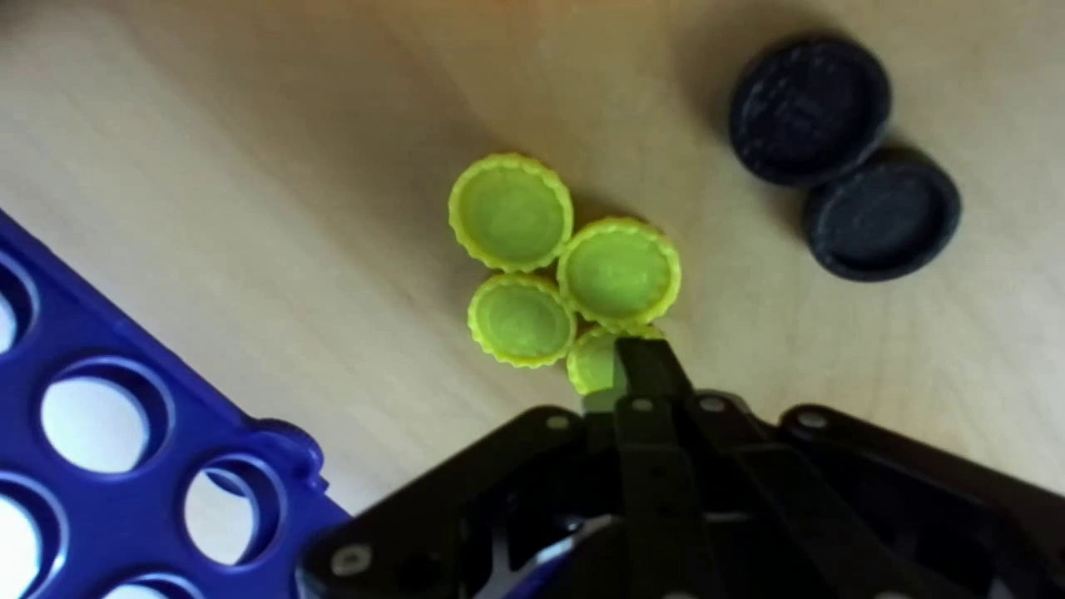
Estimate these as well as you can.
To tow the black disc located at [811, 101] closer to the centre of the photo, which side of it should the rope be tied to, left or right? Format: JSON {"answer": "left"}
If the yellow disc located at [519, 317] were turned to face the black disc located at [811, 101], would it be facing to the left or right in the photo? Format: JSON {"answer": "right"}
